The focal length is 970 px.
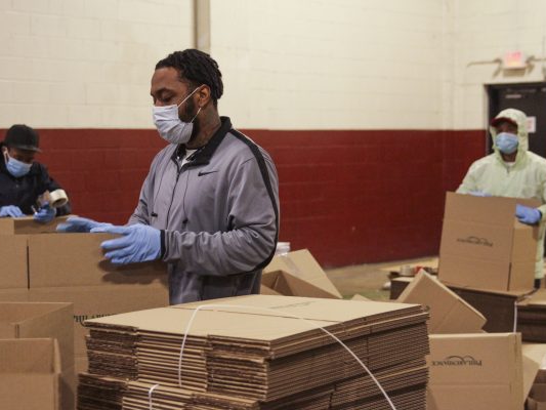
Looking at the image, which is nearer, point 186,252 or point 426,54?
point 186,252

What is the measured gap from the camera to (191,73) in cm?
302

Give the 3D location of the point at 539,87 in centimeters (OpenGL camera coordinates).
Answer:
(283, 125, -1029)

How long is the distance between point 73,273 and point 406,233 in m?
7.94

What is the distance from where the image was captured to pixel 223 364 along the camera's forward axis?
84.8 inches

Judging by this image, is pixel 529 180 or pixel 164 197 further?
pixel 529 180

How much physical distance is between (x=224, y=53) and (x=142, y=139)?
3.72 feet

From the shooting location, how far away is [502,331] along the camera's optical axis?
16.2ft

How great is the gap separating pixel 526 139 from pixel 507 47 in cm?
504

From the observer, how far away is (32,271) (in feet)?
9.97

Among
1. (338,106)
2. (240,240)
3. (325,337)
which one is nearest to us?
(325,337)

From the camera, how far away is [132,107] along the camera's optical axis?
25.4 feet

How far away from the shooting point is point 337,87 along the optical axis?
9.69 m

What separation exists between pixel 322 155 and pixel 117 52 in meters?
2.76

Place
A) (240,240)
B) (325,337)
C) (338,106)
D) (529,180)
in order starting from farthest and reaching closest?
(338,106) → (529,180) → (240,240) → (325,337)

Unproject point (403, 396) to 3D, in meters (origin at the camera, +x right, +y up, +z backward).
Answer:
(0.34, -0.50, -2.52)

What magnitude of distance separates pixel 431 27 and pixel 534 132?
164 cm

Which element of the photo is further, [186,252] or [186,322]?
[186,252]

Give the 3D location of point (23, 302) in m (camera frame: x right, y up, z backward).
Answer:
(-0.73, -0.29, -2.81)

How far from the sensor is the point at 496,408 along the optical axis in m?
3.60

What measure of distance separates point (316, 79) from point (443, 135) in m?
2.28

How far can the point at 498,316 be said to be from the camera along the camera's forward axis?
4977 millimetres

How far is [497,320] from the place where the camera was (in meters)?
4.98
